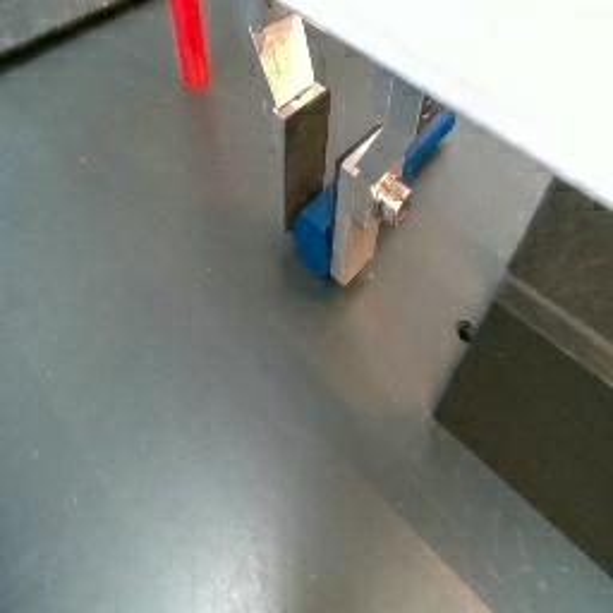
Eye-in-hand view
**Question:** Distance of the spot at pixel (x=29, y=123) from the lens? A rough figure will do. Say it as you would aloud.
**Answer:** One hundred ninety-nine millimetres.

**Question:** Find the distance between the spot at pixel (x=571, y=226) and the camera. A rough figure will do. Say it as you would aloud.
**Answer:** One hundred thirty-six millimetres.

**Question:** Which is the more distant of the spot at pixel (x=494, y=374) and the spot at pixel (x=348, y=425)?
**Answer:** The spot at pixel (x=348, y=425).

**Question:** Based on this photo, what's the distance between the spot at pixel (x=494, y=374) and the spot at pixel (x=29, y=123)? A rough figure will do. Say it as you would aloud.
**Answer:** Two hundred thirty-seven millimetres.

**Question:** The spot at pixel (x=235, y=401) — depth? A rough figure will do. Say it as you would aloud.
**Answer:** One hundred twenty-eight millimetres.

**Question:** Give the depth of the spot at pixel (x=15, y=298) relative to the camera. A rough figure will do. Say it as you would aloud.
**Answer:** One hundred forty-six millimetres.

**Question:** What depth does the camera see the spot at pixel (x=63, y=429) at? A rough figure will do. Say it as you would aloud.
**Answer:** One hundred twenty-two millimetres.

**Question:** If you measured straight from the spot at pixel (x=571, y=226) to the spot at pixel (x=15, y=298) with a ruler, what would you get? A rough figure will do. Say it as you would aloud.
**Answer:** Two hundred thirteen millimetres.

